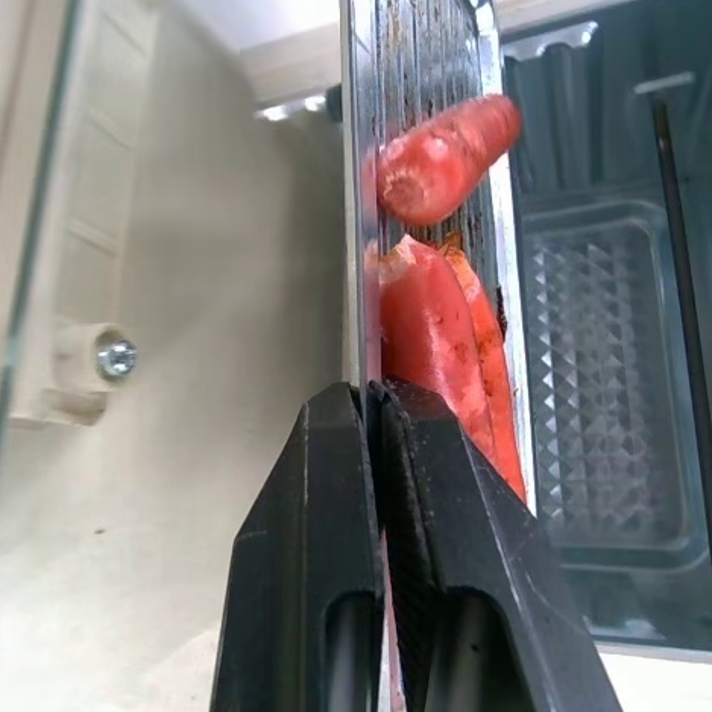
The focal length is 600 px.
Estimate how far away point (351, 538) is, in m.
0.062
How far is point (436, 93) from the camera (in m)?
0.169
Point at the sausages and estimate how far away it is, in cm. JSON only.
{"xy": [436, 151], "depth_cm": 12.7}
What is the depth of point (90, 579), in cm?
15.2
